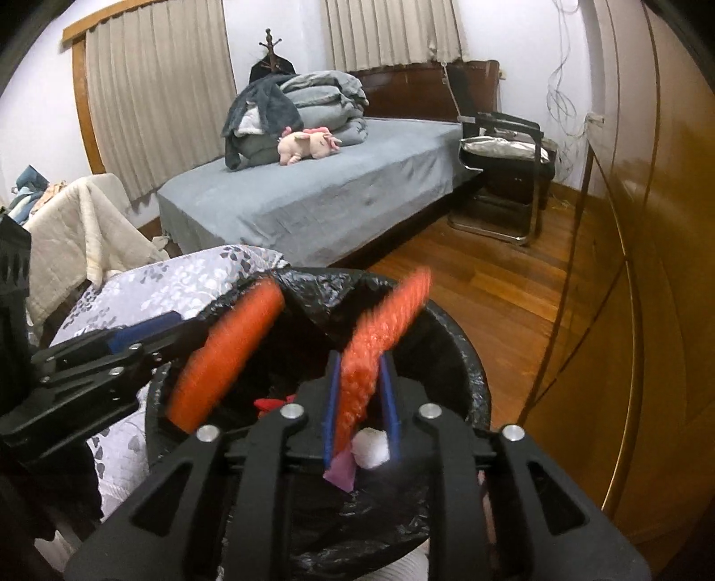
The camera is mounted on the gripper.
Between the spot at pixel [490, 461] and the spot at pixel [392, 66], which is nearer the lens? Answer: spot at pixel [490, 461]
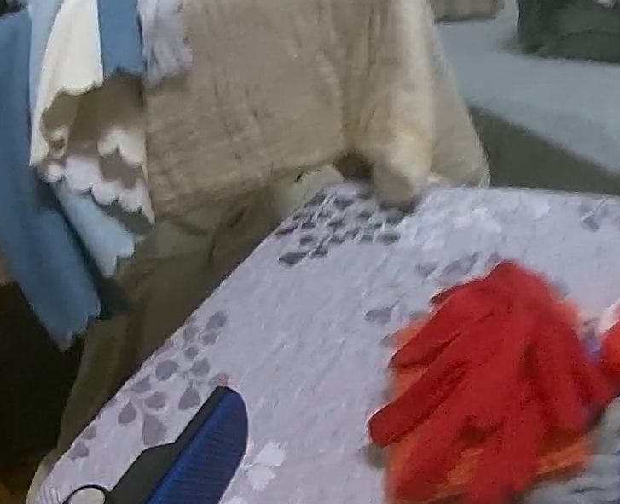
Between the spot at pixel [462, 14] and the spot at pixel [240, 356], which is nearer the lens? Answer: spot at pixel [240, 356]
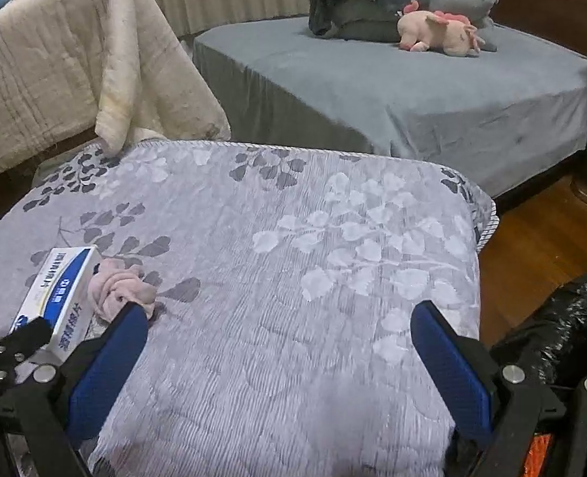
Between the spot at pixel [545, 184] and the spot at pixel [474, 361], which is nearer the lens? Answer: spot at pixel [474, 361]
